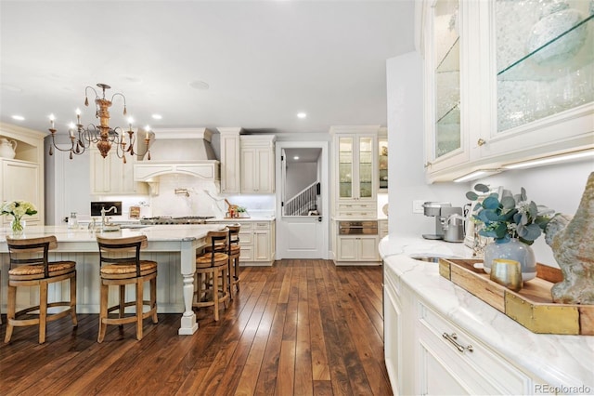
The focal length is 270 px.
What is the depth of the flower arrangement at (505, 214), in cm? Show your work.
Edge pixels: (472, 209), (552, 216)
Real span ~ 28.8 cm
Span in the image = sqrt((552 - 472)**2 + (216 - 209)**2) = 80 px
Depth = focal length * real span / span in the image = 270 * 28.8 / 80 = 97.2 cm
